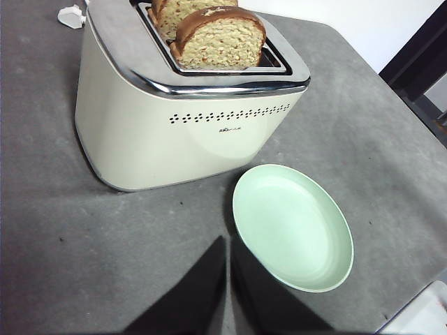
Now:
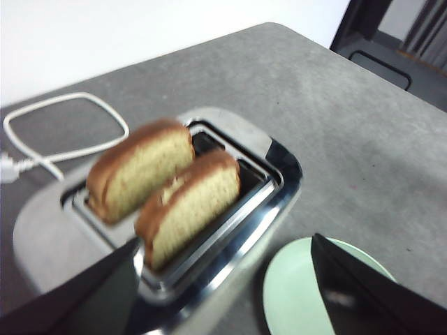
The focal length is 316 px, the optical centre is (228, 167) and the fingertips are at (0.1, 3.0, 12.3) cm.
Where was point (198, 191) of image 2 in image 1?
[232, 27]
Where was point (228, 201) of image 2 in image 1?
[246, 64]
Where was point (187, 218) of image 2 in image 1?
[215, 43]
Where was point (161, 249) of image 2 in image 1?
[188, 56]
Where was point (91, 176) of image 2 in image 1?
out of view
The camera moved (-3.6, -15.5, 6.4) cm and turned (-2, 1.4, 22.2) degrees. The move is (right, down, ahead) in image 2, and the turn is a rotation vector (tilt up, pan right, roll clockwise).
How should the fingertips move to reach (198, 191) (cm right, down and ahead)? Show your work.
Match in image 1: (232, 27)
Lens distortion: small
Without the rotation = (232, 27) rotated by (2, -1.4, -22.2) degrees = (168, 24)
Shift in y = 24 - 191 = -167 px
Pixels from centre = 24 - 167 = -143 px
Depth = (focal length × move down - pixels from centre × move ahead) / shift = (316 × (-15.5) - (-143) × 6.4) / (-167) = (-4898 - (-915.2)) / (-167) = -3982.8 / (-167) = 23.8 cm
Right of the camera = (x - centre x) × depth / focal length = (198 - 228) × 23.8 / 316 = -2.3 cm
Down from the camera = (y - centre y) × depth / focal length = (191 - 167) × 23.8 / 316 = 1.8 cm
Offset = (right, down, depth) - fingertips = (-2.3, 1.8, 23.8) - (0.1, 3.0, 12.3) = (-2.4, -1.2, 11.5) cm
Would the fingertips close on that exact spot? no
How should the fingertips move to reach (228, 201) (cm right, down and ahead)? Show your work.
Match in image 1: (246, 64)
Lens distortion: small
Without the rotation = (246, 64) rotated by (2, -1.4, -22.2) degrees = (196, 54)
Shift in y = 54 - 201 = -147 px
Pixels from centre = 54 - 167 = -113 px
Depth = (focal length × move down - pixels from centre × move ahead) / shift = (316 × (-15.5) - (-113) × 6.4) / (-147) = (-4898 - (-723.2)) / (-147) = -4174.8 / (-147) = 28.4 cm
Right of the camera = (x - centre x) × depth / focal length = (228 - 228) × 28.4 / 316 = 0.0 cm
Down from the camera = (y - centre y) × depth / focal length = (201 - 167) × 28.4 / 316 = 3.1 cm
Offset = (right, down, depth) - fingertips = (0.0, 3.1, 28.4) - (0.1, 3.0, 12.3) = (-0.1, 0.1, 16.1) cm
Would the fingertips close on that exact spot? no
